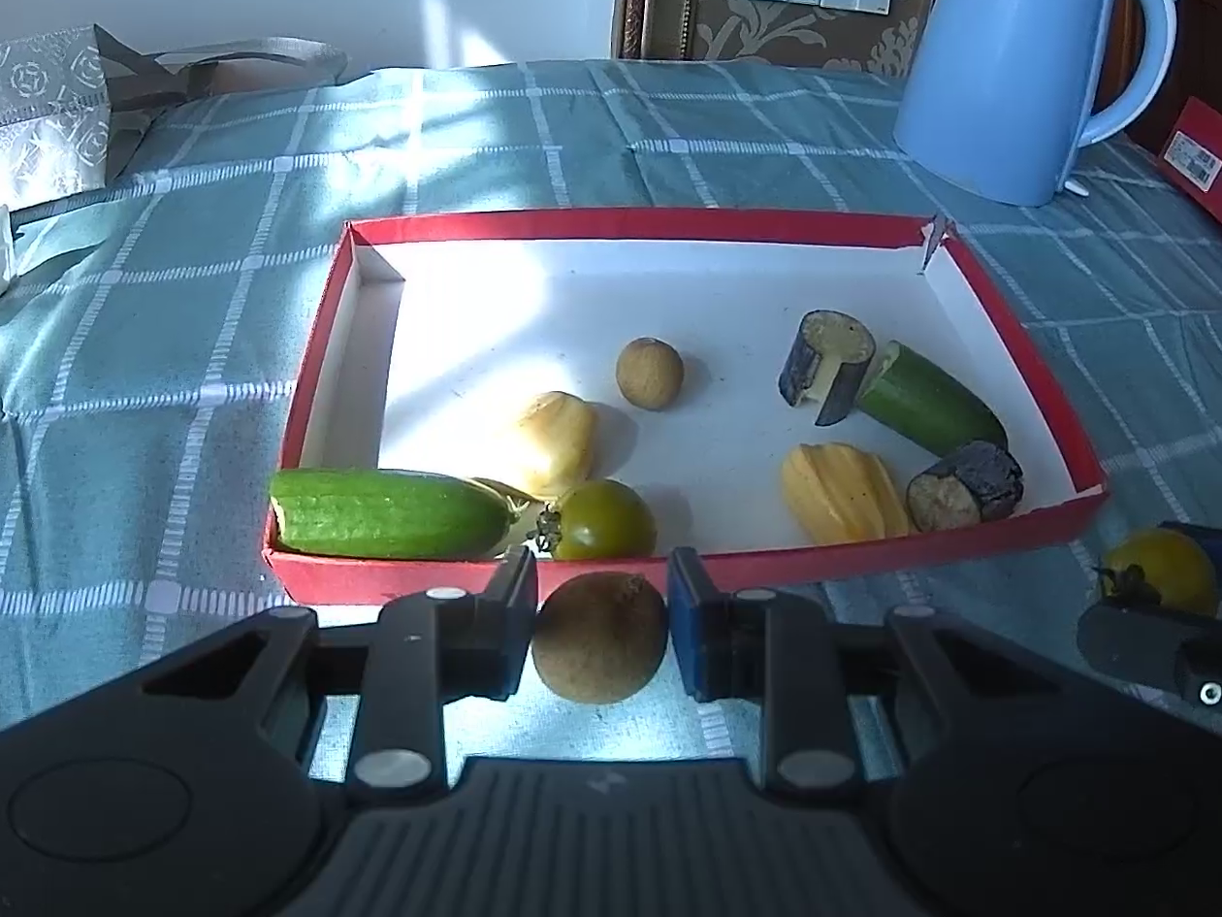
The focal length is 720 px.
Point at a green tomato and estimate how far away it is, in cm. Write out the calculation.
Position in the image: (604, 517)
Edge pixels: (560, 520), (654, 520)
Size in the image = 654 - 560 = 94 px
Physical size ~ 3.0 cm
Distance from the camera = focal length * physical size / size in the image = 720 * 3.0 / 94 = 23.0 cm
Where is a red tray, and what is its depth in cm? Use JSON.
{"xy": [997, 541], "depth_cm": 24.0}
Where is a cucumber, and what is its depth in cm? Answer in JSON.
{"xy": [386, 512], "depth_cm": 21.5}
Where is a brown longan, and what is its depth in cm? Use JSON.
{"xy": [598, 638], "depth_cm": 12.7}
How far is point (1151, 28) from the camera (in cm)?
37.9
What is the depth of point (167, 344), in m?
0.305
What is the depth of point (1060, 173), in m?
0.483
